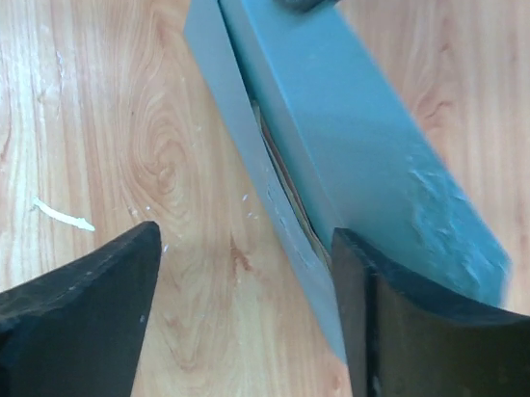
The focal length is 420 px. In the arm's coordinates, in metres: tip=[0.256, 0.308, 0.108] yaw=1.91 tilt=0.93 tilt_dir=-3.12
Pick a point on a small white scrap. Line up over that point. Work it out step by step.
Small white scrap: at (76, 221)
Spot straight below the gripper: (189, 215)
Offset right in the picture ≈ -0.059 m
Offset up in the picture ≈ 0.000 m
Picture right, in the arm's axes = (cos(yaw), sin(yaw)) = (cos(1.91), sin(1.91)) = (-0.333, 0.943)
Picture up, in the arm's axes = (-sin(yaw), cos(yaw)) = (-0.943, -0.333)
Move = offset right × picture right + offset up × picture up = -0.059 × (-0.333, 0.943) + 0.000 × (-0.943, -0.333) = (0.020, -0.056) m
Goal = tip + move = (0.256, 0.308) + (0.020, -0.056) = (0.276, 0.252) m
Length of the move = √(0.020² + (-0.056)²) = 0.059 m
Lined up before the move (within 0.02 m)? 0.059 ≥ 0.02, so no
